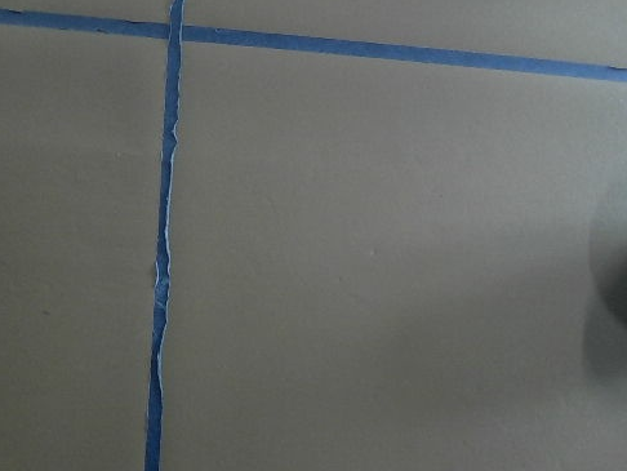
1. What depth does the camera see point 127,4 at (m)? A rough figure will do.
Approximately 0.40m.
2. I'm wondering how far point 459,200 is from point 127,4. In m, please. A rough figure will do.
Approximately 0.26m.
3. Where along the depth axis is point 493,172, counting from the camera (m)? A rough figure will do.
Approximately 0.41m.
4. How far back from the lens is point 559,231 (m)? A rough figure will do.
Approximately 0.42m.
5. Estimate the camera's range to point 434,417. In m, please. A rough figure will do.
Approximately 0.41m.
6. Camera-to-point 107,116 range (m)? A rough figure will do.
Approximately 0.40m.
7. For the log: distance between point 559,231 and point 434,417 (m)? A rough figure will do.
Approximately 0.16m.
